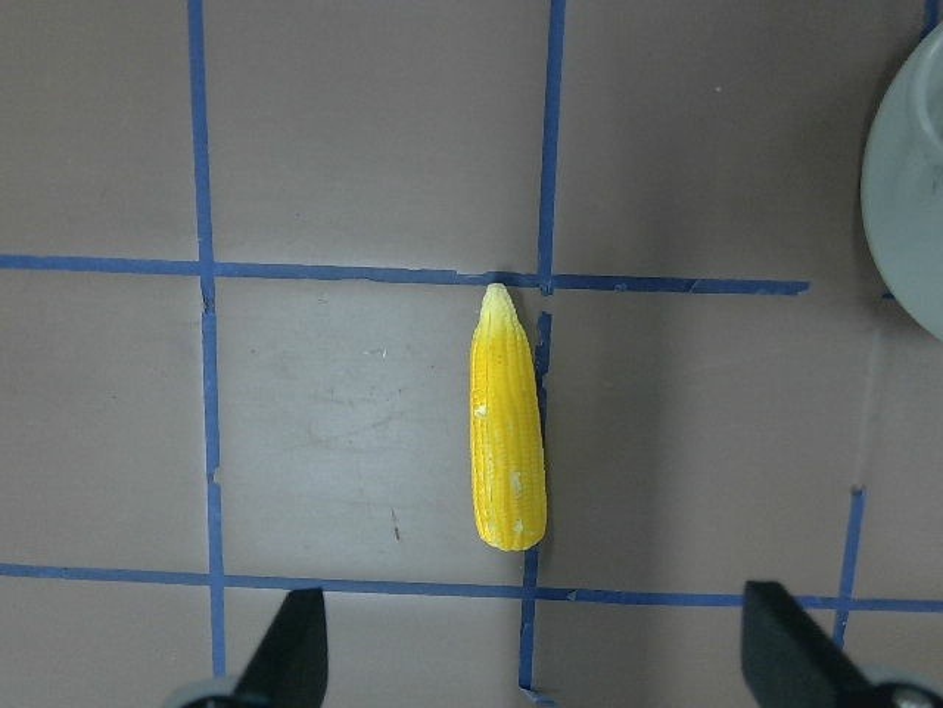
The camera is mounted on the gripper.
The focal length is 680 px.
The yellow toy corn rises 5 cm from the table.
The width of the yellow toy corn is 5 cm.
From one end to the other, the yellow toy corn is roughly 18 cm.
